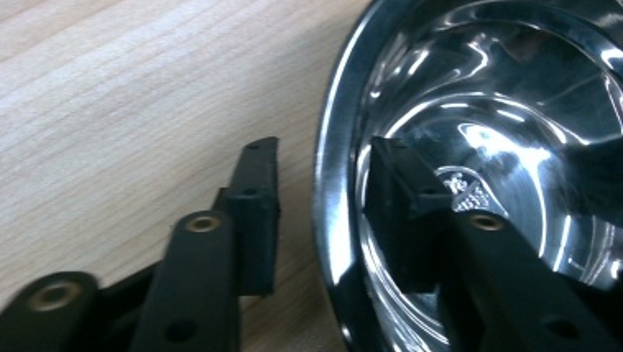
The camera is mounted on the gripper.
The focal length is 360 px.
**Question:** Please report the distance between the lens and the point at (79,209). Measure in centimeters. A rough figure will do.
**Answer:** Roughly 9 centimeters from the viewpoint.

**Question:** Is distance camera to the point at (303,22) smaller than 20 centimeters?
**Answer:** Yes.

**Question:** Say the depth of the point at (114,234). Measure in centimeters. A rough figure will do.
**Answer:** Depth: 10 centimeters.

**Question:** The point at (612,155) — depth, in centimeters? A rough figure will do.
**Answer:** The camera is 11 centimeters from the point at (612,155).

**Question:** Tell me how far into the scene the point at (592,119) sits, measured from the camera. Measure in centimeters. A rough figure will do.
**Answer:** The depth is 12 centimeters.

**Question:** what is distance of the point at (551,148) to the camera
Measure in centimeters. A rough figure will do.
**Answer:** Roughly 12 centimeters from the viewpoint.

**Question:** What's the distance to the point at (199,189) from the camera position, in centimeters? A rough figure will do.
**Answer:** Close to 10 centimeters.

